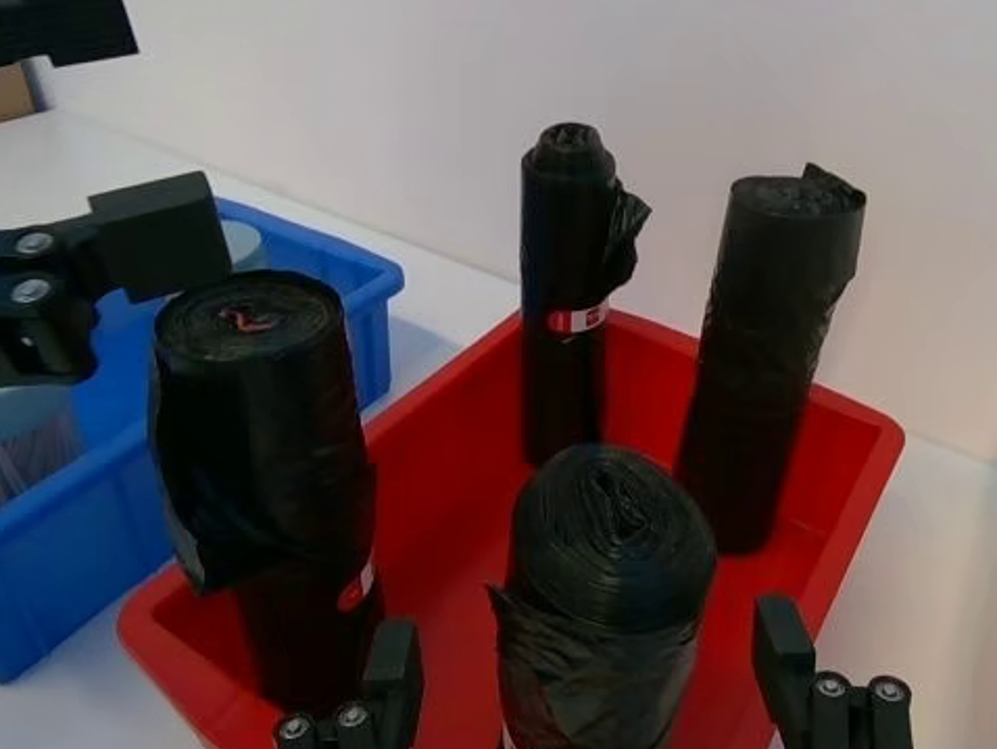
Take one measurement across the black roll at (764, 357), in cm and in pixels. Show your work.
Actual span ≈ 4.4 cm
Endpoints: (699, 344), (813, 368)
Apparent span = √((813 - 699)² + (368 - 344)²) = 116 px
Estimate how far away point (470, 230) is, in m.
0.55
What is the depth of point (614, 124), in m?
0.45
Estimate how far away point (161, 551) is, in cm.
33.6
